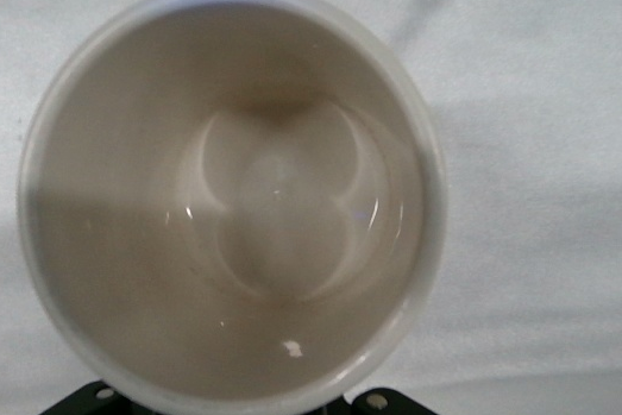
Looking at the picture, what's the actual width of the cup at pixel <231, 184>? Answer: Something like 8.9 centimetres.
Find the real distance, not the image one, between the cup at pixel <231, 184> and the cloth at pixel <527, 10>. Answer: Around 16.6 centimetres, point to point.
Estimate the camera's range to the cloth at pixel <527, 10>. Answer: Maybe 22.1 centimetres.
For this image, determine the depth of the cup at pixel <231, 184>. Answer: It's roughly 18.2 centimetres from the lens.
